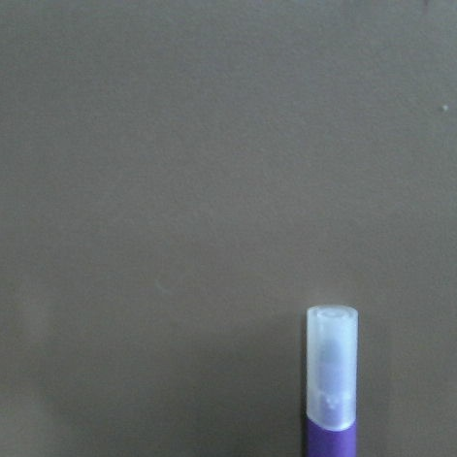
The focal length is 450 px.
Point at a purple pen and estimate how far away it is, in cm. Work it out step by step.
Pixel: (332, 324)
Opposite edges: (307, 385), (355, 385)
Span in the image = 355 − 307 = 48 px
Real span ≈ 1.5 cm
Distance from the camera = focal length × real span ÷ span in the image = 450 × 1.5 ÷ 48 = 14.1 cm
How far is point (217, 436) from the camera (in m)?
0.155
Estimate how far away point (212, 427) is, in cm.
15.4
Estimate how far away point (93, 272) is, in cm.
14.7
